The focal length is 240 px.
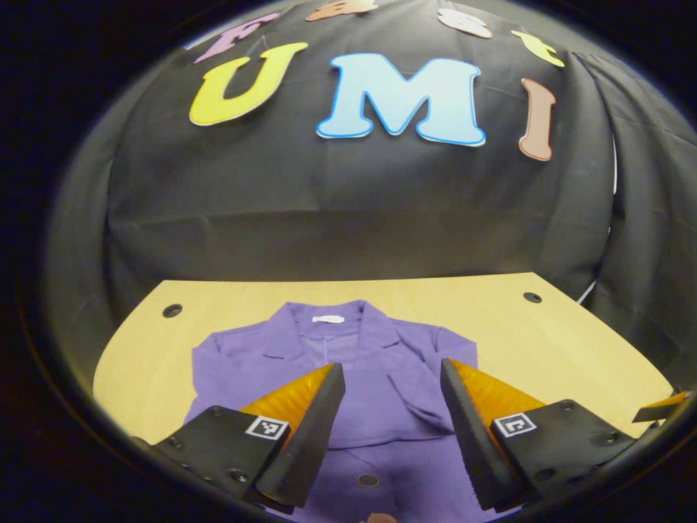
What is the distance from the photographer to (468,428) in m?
0.061

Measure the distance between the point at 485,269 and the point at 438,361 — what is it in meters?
0.429

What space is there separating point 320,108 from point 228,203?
1.186 feet

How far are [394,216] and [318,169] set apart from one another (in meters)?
0.228

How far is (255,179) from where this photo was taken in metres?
0.531

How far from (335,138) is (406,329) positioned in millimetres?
505

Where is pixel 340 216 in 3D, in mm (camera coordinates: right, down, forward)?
(-21, -126, 560)

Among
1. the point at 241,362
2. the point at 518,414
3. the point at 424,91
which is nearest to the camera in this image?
the point at 518,414

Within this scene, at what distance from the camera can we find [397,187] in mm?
521

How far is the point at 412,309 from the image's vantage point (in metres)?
0.489

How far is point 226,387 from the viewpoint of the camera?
11.12 inches

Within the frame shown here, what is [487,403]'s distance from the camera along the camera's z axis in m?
0.072

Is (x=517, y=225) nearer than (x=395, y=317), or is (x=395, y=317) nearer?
(x=395, y=317)

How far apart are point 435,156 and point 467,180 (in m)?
0.109

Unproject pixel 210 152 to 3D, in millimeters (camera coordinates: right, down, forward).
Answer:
(-404, -338, 500)

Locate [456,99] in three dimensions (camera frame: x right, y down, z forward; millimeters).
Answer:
(240, -471, 399)

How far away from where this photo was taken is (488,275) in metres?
0.616

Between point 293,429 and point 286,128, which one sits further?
point 286,128

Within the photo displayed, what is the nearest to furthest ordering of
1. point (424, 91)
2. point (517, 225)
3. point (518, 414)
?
point (518, 414) < point (424, 91) < point (517, 225)

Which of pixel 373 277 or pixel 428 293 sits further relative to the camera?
pixel 373 277

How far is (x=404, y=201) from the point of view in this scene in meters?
0.534

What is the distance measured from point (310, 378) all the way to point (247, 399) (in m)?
0.251

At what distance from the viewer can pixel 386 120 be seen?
449mm
